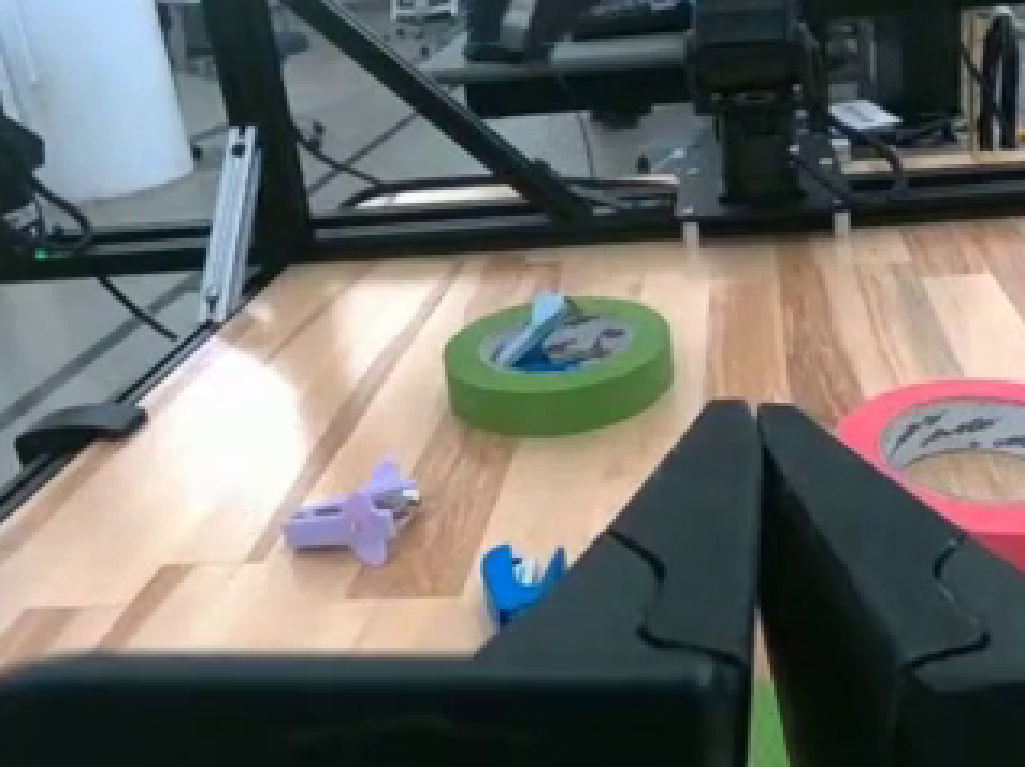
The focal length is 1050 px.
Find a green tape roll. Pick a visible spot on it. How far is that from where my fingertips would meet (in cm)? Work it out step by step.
Where the fingertips would meet: at (759, 442), depth ≈ 10.9 cm
Green tape roll: at (520, 404), depth ≈ 50.6 cm
Ahead = object depth − fingertip depth = 50.6 − 10.9 = 39.7 cm
Right of the fingertips ≈ -7.7 cm
Down from the fingertips ≈ 4.9 cm
Total distance = √(ahead² + right² + down²) = √(39.7² + (-7.7)² + 4.9²) = 40.7 cm
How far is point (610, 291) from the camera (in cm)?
67.6
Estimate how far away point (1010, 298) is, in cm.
60.4
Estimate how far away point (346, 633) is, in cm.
37.8
